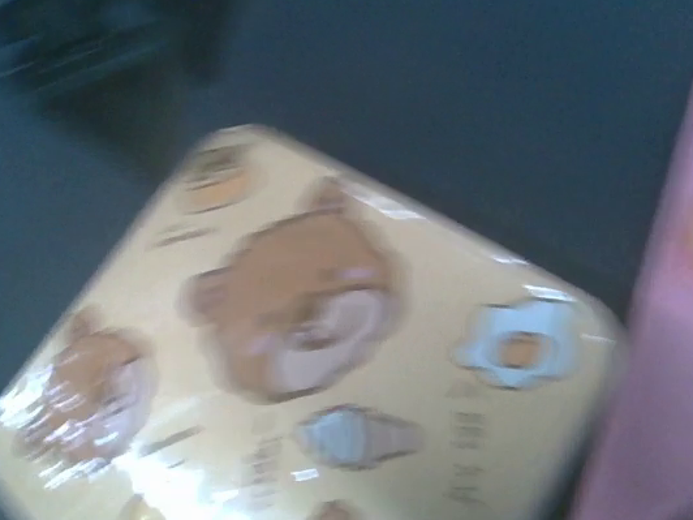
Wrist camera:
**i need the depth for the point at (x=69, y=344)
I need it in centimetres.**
Roughly 21.6 cm.

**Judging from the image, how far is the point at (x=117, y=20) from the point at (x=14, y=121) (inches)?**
Around 10.0 in.

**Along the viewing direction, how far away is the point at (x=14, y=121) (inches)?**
It's roughly 14.2 in from the lens.

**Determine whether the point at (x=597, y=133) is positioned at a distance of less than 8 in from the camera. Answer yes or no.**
No.

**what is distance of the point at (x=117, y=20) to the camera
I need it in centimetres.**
That's 16.2 cm.

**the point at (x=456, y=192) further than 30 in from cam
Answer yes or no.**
No.

